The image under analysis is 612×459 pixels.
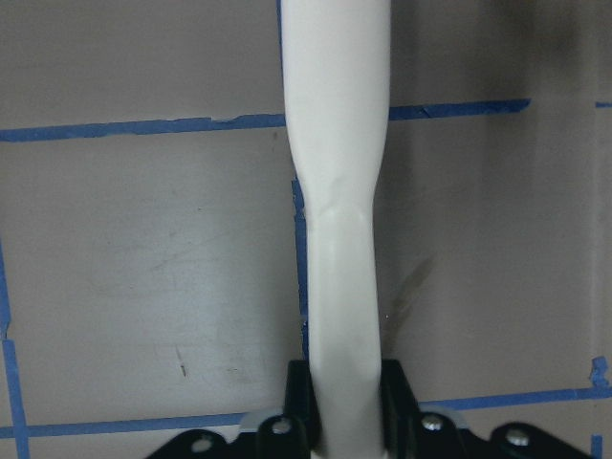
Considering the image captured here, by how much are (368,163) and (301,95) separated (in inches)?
1.35

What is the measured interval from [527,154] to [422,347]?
176 millimetres

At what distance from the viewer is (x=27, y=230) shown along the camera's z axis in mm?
346

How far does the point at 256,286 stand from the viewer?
0.36 m

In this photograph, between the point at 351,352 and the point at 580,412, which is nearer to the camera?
the point at 351,352

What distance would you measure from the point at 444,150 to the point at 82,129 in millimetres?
279

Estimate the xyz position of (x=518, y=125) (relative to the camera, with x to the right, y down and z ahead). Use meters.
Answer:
(0.165, -0.083, 0.347)

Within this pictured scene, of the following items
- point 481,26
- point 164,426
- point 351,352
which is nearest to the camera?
point 351,352

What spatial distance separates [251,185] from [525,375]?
0.28m

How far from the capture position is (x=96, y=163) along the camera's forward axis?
13.47 inches

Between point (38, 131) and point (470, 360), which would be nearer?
point (38, 131)

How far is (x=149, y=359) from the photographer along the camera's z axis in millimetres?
360

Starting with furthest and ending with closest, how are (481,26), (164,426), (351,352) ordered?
(164,426) > (481,26) > (351,352)

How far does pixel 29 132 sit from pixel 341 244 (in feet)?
1.00

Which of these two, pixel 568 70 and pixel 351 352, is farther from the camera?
pixel 568 70

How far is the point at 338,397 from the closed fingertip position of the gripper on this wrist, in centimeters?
1.6

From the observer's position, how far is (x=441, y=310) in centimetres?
36.1

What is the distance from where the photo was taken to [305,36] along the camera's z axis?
6.14 inches

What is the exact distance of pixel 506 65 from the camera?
0.34 meters

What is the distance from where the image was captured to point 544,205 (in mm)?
354

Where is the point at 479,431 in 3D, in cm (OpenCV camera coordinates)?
(14.4, 16.9, 37.3)

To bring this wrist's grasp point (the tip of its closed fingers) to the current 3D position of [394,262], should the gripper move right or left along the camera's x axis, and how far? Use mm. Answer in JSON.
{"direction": "right", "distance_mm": 57}

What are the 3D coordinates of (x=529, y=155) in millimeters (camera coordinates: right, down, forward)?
(174, -60, 350)

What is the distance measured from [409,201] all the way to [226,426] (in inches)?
9.37

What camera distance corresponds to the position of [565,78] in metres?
0.34

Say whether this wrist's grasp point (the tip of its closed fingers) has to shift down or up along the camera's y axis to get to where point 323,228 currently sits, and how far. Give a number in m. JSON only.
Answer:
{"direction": "up", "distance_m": 0.059}

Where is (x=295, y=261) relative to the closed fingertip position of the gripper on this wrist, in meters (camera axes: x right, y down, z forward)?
(-0.023, -0.033, 0.194)
